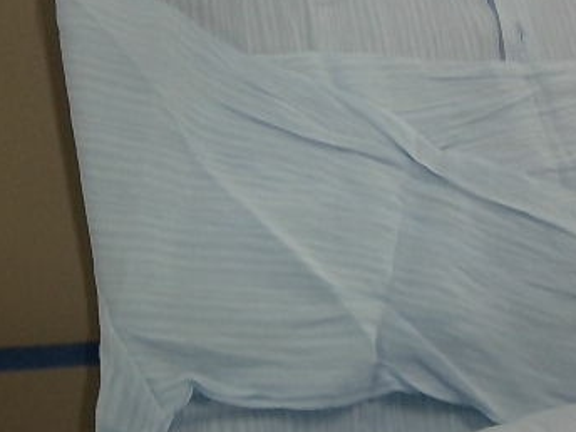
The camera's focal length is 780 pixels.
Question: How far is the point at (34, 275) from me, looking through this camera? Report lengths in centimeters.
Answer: 33.6 cm.

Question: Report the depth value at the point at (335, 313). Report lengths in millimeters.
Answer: 373 mm.

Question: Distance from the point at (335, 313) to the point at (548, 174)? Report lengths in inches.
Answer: 6.0 in.

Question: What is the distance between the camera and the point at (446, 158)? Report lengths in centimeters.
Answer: 42.5 cm.

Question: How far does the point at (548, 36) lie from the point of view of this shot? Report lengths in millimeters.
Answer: 479 mm.

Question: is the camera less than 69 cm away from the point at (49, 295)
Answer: Yes.

